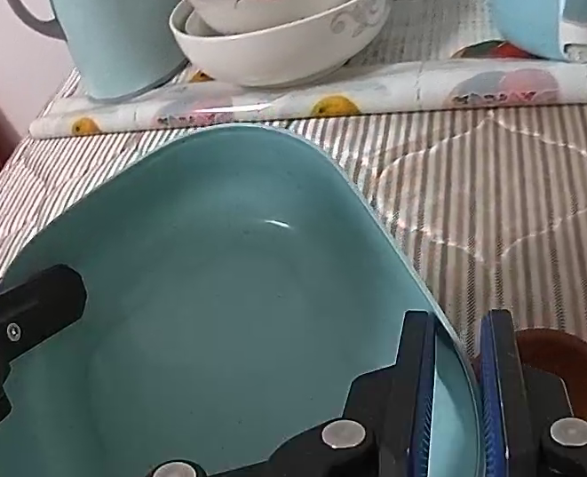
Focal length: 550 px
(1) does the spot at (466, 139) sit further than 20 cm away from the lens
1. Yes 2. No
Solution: 1
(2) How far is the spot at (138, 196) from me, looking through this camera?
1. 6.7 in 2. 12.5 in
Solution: 1
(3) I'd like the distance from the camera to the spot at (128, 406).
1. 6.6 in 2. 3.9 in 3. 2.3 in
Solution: 1
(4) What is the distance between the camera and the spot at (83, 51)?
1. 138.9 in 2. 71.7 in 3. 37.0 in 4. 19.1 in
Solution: 4
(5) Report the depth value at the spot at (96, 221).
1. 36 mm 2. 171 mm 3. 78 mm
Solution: 2
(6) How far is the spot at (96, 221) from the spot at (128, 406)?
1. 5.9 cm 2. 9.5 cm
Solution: 1
